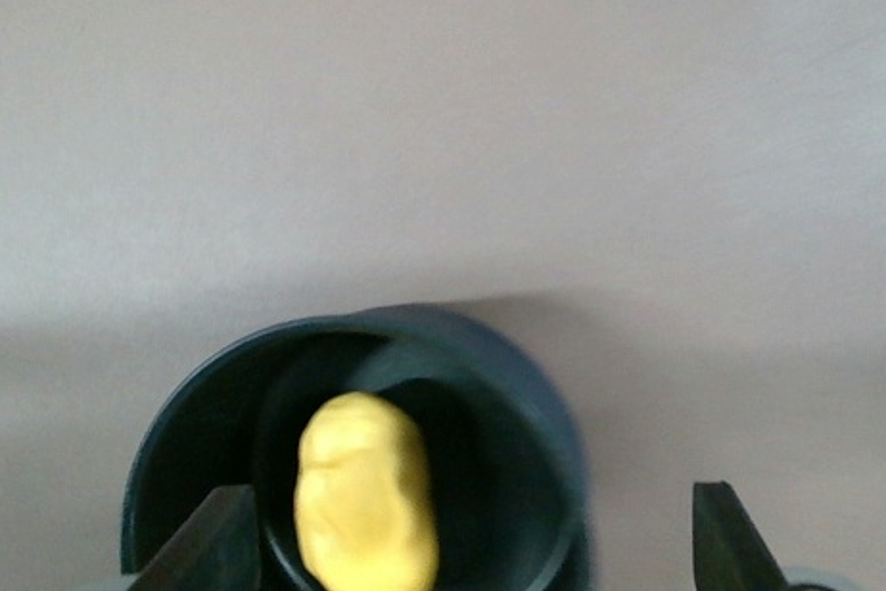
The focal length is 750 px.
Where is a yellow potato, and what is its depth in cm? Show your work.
Position in the image: (363, 511)
Endpoints: (296, 518), (430, 502)
Span in the image = sqrt((430 - 296)^2 + (518 - 502)^2) = 135 px
Actual span ≈ 5.0 cm
Depth = focal length * actual span / span in the image = 750 * 5.0 / 135 = 27.8 cm
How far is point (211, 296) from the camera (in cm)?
34.8
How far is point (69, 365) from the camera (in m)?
0.359
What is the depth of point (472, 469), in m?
0.314
